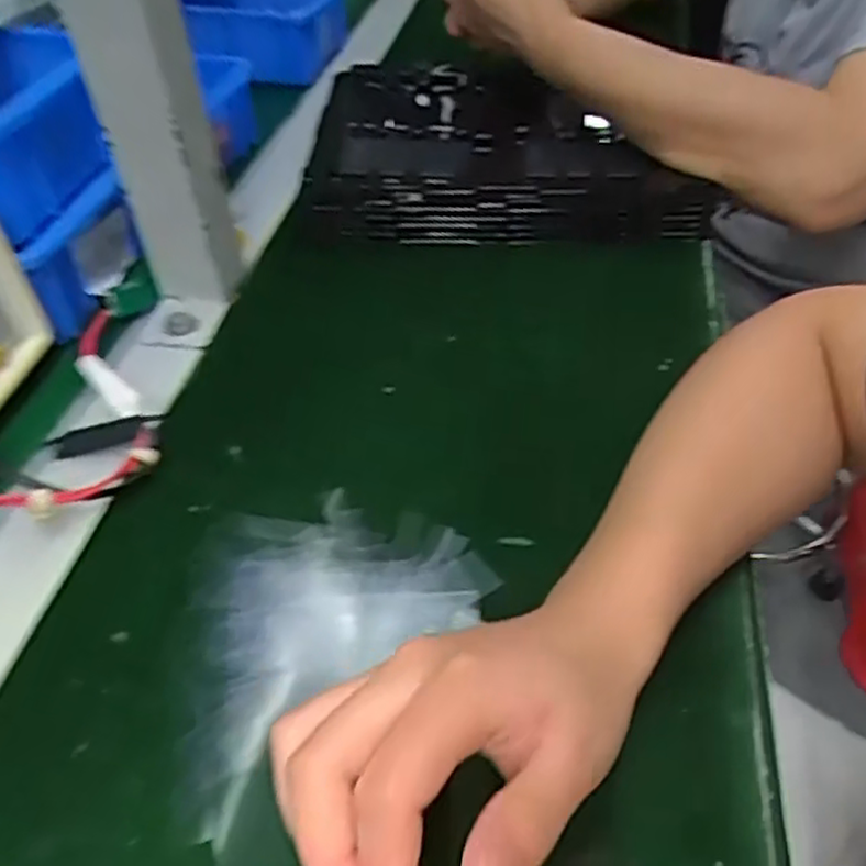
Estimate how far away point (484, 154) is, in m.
0.57
